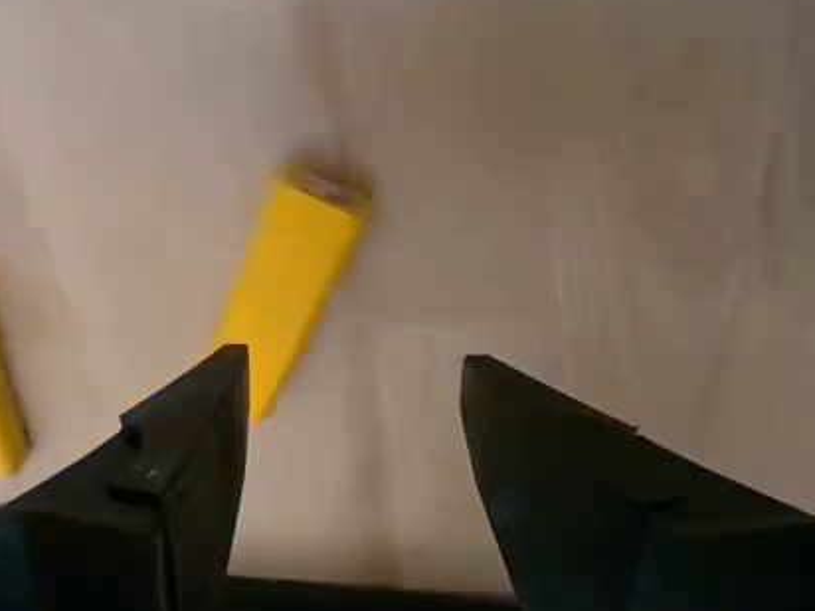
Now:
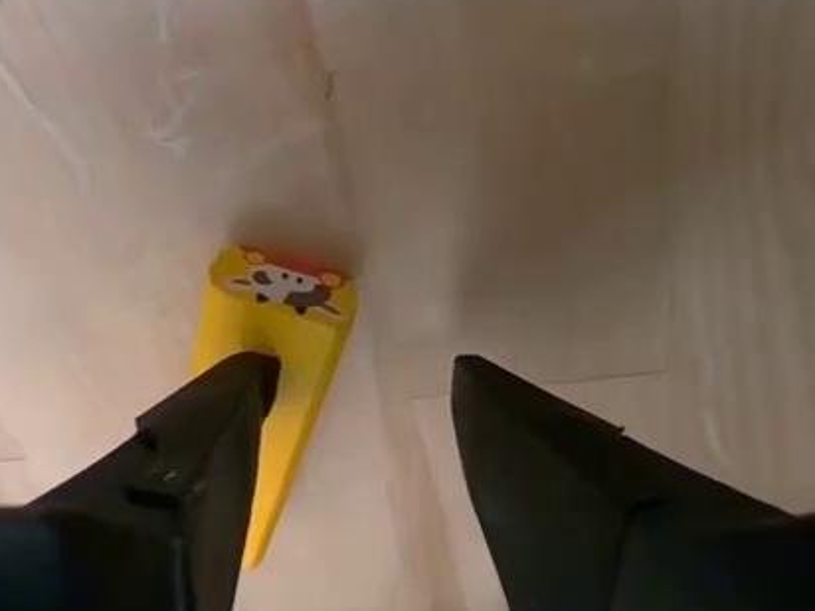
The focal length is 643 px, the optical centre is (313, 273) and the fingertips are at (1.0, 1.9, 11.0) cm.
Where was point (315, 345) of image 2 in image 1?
[335, 238]
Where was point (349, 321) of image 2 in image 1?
[360, 226]
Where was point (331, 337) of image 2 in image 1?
[346, 236]
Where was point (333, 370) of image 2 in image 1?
[342, 266]
